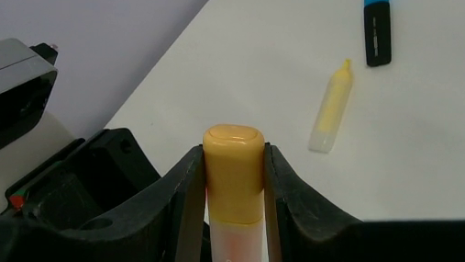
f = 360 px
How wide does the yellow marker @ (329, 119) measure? 0.023 meters.
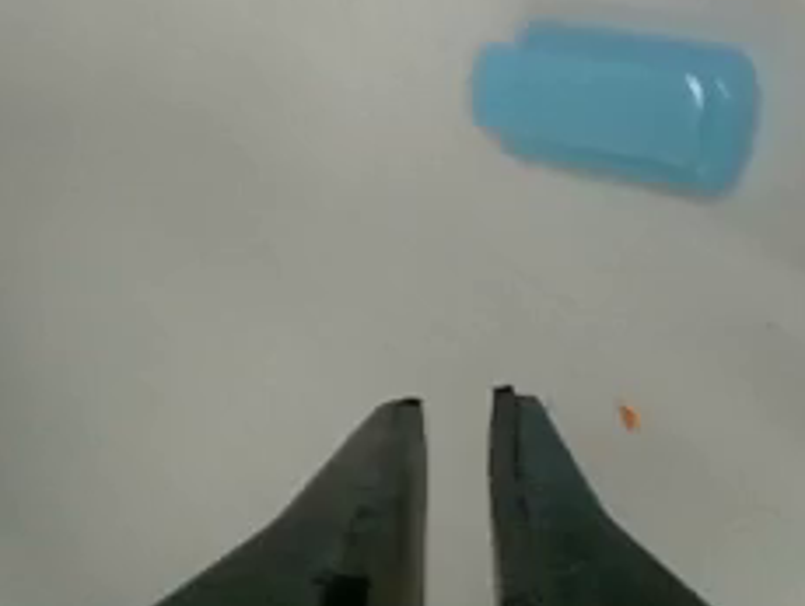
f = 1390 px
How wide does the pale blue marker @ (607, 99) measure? 0.024 meters.
